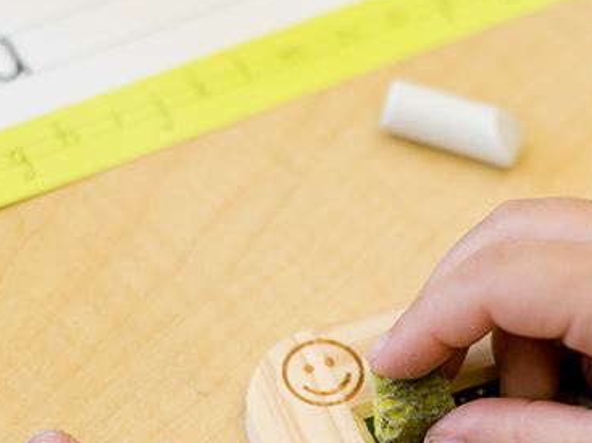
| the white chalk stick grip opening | 1 cm |
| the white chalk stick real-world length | 3 cm |
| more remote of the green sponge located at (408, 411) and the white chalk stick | the white chalk stick |
